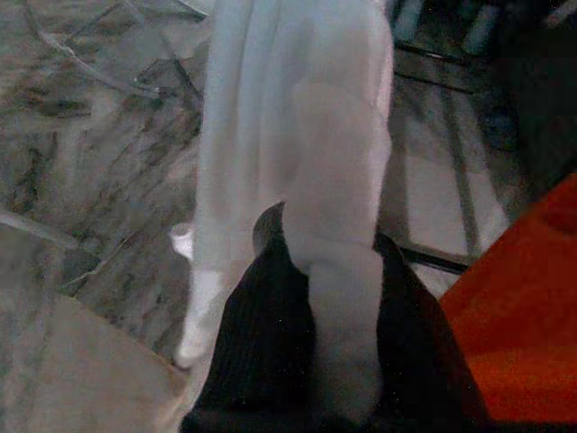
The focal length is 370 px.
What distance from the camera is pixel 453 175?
97.0cm

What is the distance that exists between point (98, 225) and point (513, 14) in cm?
121.1

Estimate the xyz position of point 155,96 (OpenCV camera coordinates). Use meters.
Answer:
(-0.364, -0.320, 1.003)

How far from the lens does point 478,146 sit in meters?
1.03

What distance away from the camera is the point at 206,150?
113 mm

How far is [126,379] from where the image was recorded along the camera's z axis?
67.2 centimetres

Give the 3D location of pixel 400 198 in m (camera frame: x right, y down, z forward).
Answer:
(0.286, -0.035, 0.916)

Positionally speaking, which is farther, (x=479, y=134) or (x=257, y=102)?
(x=479, y=134)

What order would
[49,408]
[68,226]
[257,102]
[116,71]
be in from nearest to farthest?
[257,102] → [49,408] → [68,226] → [116,71]

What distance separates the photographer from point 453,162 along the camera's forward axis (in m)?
0.99

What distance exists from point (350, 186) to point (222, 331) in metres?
0.03

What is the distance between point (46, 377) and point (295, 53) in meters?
0.80

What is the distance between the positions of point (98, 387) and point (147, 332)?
0.12 m

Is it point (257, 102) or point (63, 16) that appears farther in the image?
point (63, 16)

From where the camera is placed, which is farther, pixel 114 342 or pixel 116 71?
pixel 116 71

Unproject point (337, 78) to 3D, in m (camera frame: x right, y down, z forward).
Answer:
(0.009, -0.025, 0.067)

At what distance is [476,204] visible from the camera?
3.054ft

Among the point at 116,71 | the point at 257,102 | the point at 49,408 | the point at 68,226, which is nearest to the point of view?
the point at 257,102

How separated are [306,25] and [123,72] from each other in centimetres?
113.5

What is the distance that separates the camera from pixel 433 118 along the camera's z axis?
107.0cm

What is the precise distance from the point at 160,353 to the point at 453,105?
104.2 cm

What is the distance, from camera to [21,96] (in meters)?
0.96

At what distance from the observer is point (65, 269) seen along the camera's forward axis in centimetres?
76.0
